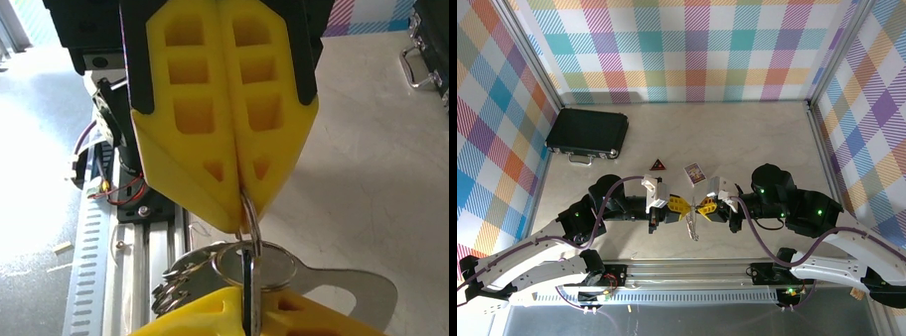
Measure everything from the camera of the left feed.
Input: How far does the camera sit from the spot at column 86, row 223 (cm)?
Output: 49.2 cm.
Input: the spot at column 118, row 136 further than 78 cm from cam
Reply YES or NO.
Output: NO.
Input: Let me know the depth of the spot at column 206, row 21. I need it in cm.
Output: 10.5 cm.
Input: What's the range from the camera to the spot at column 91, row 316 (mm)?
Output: 422 mm.
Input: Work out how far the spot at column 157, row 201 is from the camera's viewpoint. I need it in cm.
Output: 49.6 cm.
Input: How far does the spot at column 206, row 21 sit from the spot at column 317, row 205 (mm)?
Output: 415 mm.
